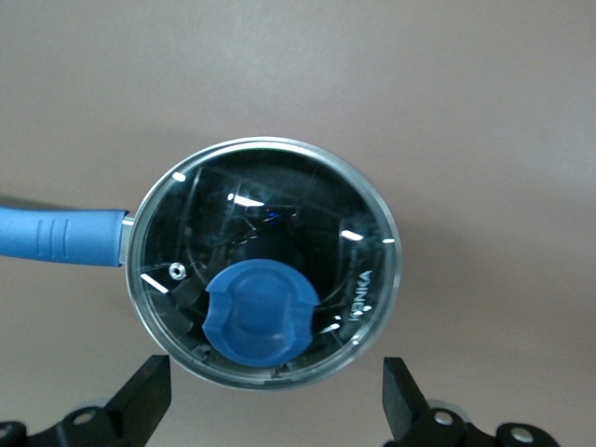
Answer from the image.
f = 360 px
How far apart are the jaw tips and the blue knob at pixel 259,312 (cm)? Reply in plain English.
The blue knob at pixel 259,312 is located 3.5 centimetres from the end effector's fingertips.
